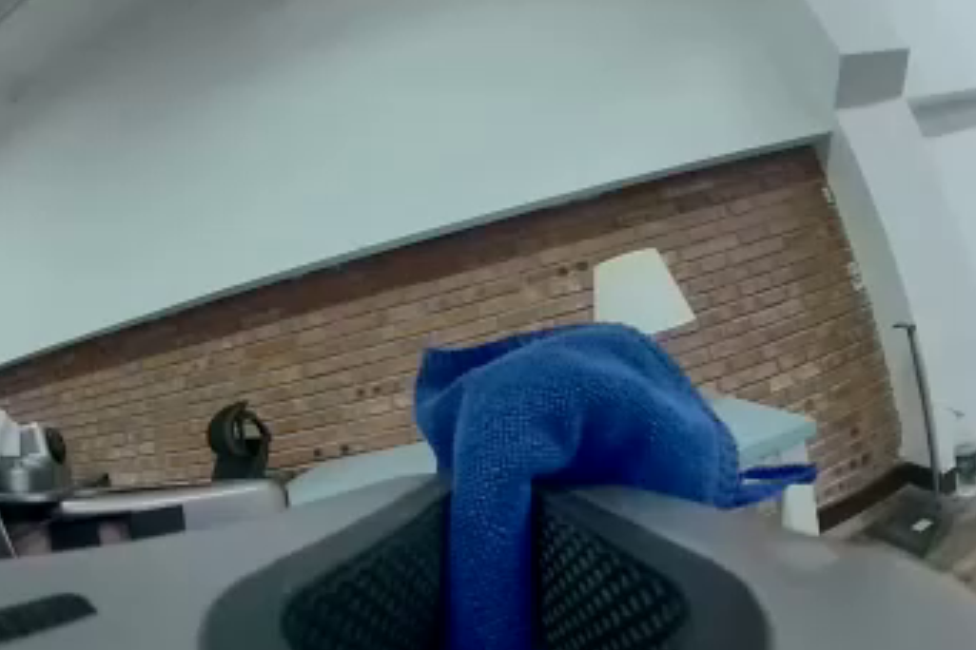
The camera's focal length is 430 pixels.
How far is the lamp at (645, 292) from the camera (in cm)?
88.6
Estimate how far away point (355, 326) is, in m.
1.508
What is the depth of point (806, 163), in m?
1.466
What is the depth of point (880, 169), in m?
1.244
